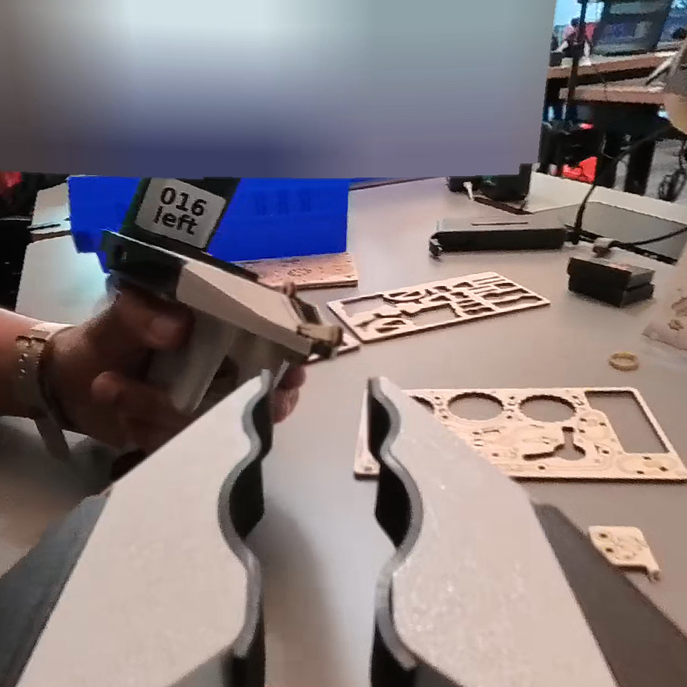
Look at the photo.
Measured from the camera, the point at <109, 558> is 3.1 inches away.
Straight-line distance, the point at <587, 50> to the blue bin at <282, 215>: 106.4 inches.
The blue bin at <282, 215> has a depth from the camera of 25.1 inches.
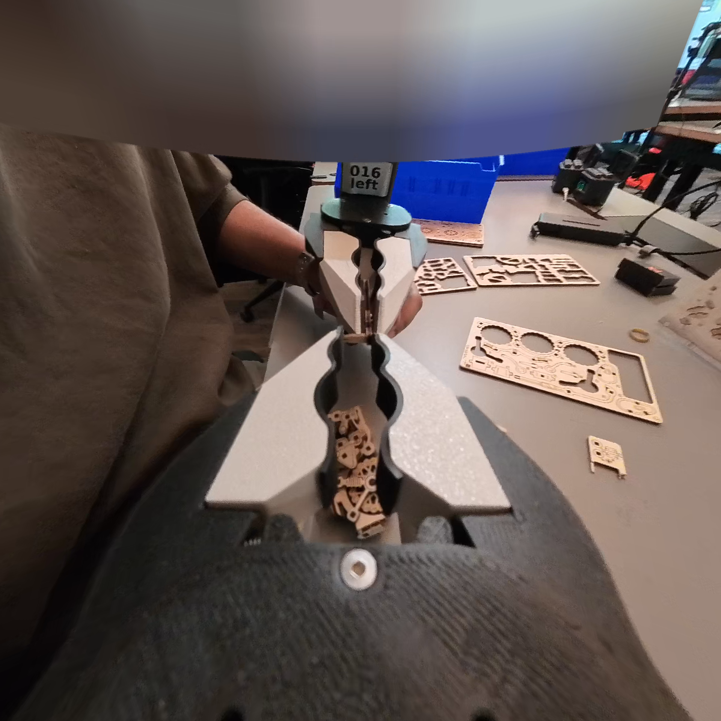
Measured from the camera, the blue bin at <444, 191> is 21.0 inches away.
Straight-line distance, the point at <662, 315> to the blue bin at <444, 191>: 14.4 inches.
The point at <530, 419> has a depth from the camera of 10.1 inches.
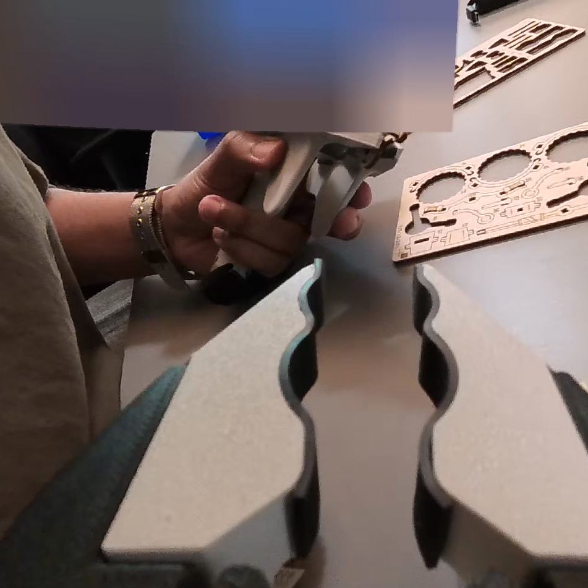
Measured from the camera, the point at <540, 377> is 3.3 inches away.
Straight-line distance, the point at <472, 143> to the part sheet at <555, 187>: 3.9 inches.
The part sheet at <555, 187> has a depth from the camera of 10.2 inches.
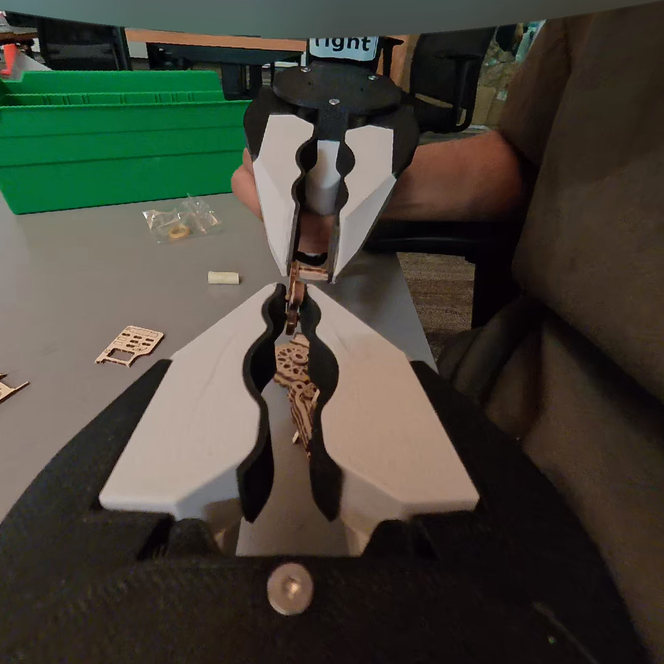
Measured from the camera, the green bin at <103, 152> is 14.6 inches away.
Straight-line distance, the point at <74, 135> to the green bin at <103, 152>: 1.1 inches.
The point at <638, 297> has a depth from the camera of 7.0 inches.
